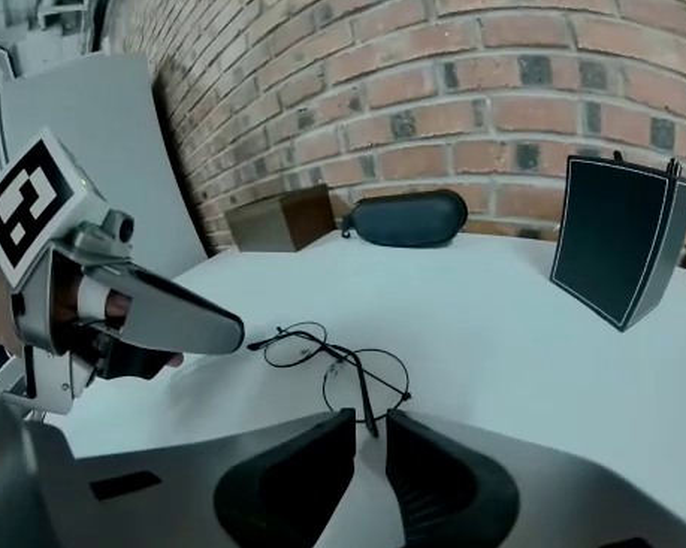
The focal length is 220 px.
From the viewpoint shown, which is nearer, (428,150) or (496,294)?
(496,294)

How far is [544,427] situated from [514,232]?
298mm

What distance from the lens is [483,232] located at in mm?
314

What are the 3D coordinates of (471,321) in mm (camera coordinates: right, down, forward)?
(101, 36, 157)

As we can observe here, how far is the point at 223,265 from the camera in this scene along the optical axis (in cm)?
46.3

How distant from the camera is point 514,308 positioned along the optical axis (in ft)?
0.51

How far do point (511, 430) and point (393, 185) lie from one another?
1.210 feet

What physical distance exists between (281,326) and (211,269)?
13.22 inches

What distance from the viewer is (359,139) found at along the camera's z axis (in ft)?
1.19

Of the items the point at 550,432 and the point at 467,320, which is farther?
the point at 467,320

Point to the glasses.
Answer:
(334,366)

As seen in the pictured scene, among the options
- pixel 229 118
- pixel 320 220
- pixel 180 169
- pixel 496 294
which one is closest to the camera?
pixel 496 294

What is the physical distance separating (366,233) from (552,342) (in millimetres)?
261

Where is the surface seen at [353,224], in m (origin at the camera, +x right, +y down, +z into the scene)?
(0.015, -0.076, 0.345)

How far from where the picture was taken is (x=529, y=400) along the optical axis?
0.294 ft

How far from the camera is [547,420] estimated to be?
7.6cm

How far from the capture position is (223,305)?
29.3cm

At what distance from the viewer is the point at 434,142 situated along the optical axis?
0.30 metres
